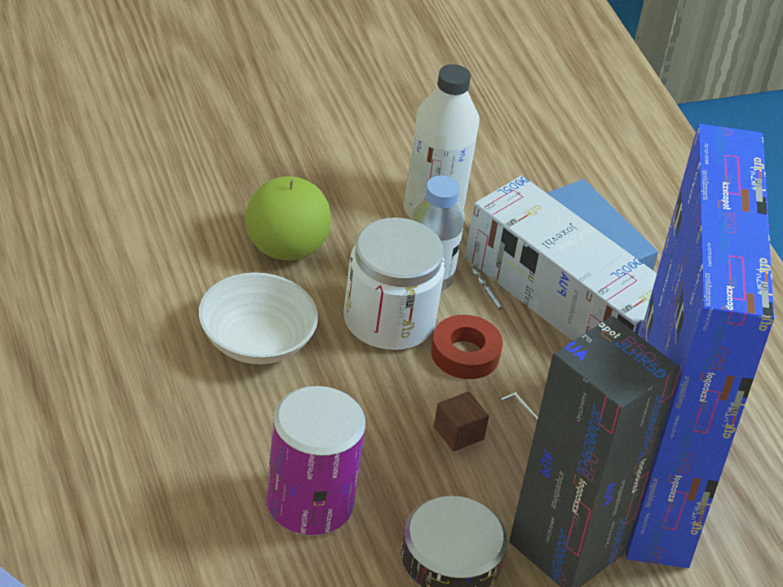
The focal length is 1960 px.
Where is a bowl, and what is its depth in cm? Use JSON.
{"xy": [258, 317], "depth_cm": 179.6}
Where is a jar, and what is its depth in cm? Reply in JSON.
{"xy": [394, 284], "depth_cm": 172.9}
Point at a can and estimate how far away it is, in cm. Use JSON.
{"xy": [453, 544], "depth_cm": 159.0}
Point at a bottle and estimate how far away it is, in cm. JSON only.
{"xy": [443, 136], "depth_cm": 183.7}
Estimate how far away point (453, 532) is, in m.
1.599
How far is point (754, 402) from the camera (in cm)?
179.0
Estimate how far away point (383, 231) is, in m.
1.762
